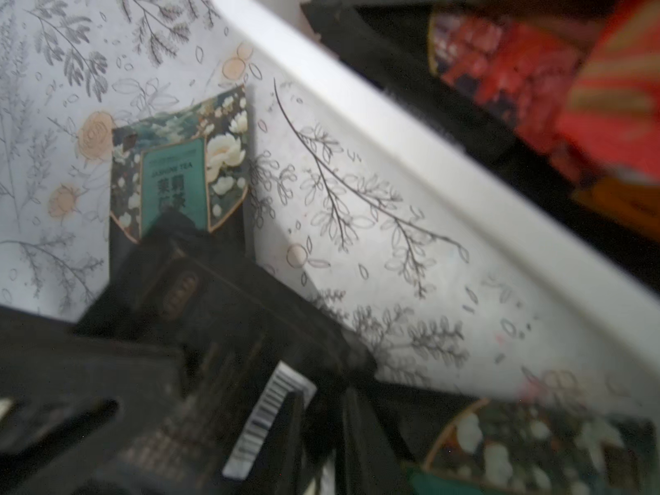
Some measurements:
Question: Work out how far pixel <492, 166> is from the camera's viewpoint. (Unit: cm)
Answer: Along the camera's viewing axis, pixel <492, 166> is 7.3 cm out.

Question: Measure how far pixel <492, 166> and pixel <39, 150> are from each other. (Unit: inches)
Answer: A straight line from pixel <492, 166> to pixel <39, 150> would be 9.3 in long.

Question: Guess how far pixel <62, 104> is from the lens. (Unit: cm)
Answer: The distance between the lens and pixel <62, 104> is 16.2 cm.

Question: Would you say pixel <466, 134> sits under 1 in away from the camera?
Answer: no

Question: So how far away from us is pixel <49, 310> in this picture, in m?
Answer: In this image, the depth of pixel <49, 310> is roughly 0.141 m.

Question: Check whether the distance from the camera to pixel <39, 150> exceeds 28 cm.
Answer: no

